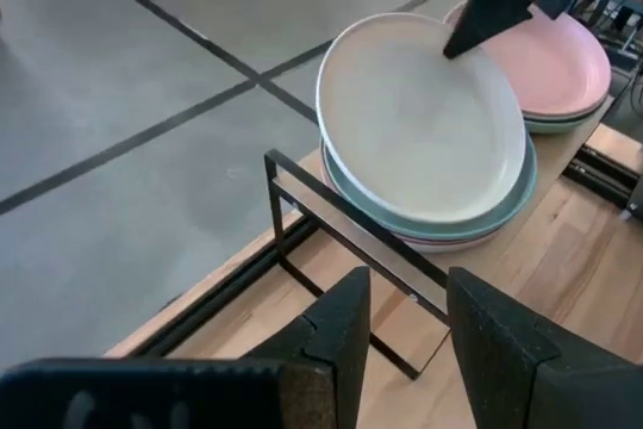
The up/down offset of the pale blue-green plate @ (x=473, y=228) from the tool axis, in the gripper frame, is 5.3 cm down.
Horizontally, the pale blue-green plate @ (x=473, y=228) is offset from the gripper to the right.
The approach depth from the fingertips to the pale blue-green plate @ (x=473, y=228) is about 17.8 cm.
